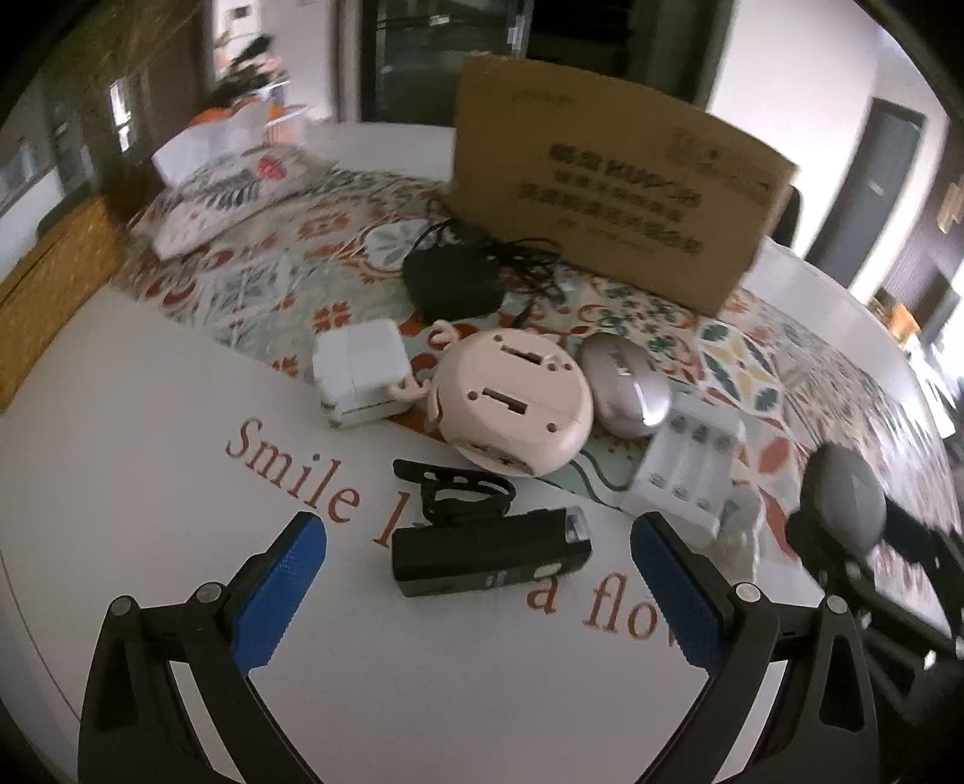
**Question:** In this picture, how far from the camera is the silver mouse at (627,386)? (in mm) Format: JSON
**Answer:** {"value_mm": 165}

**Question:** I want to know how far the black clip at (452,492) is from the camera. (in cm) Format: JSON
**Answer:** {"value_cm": 14.5}

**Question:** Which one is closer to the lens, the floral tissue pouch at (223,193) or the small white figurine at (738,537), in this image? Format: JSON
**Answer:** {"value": "small white figurine"}

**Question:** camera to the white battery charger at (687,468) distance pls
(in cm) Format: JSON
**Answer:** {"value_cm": 16.0}

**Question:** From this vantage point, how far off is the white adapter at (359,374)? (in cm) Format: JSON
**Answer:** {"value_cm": 15.3}

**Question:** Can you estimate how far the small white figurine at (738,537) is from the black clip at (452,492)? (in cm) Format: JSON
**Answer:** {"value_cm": 13.1}

